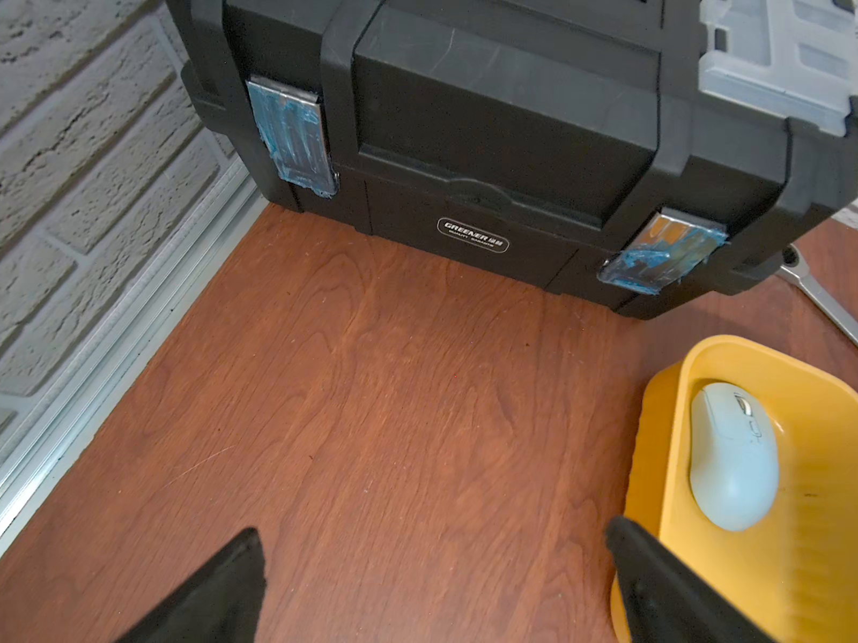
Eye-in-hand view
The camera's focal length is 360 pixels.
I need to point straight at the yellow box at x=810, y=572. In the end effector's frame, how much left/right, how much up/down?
right: 285 mm; down: 199 mm

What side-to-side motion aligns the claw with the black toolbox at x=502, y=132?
right: 33 mm

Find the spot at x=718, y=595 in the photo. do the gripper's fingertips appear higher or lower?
higher

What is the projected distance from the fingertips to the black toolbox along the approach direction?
~171 mm

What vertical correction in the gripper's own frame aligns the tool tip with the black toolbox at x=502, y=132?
up: 87 mm

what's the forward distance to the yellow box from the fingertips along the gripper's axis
~106 mm

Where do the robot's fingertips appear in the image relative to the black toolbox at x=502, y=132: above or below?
below

